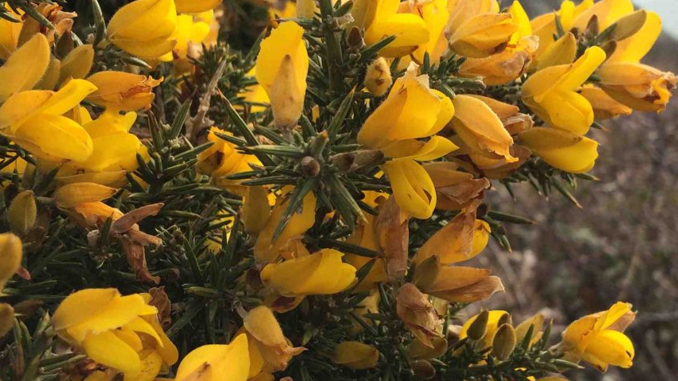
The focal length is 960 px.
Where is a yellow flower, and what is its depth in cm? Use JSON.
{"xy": [116, 332], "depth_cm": 16.5}
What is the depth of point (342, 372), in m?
0.206
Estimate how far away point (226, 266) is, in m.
0.186
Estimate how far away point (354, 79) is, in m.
0.192
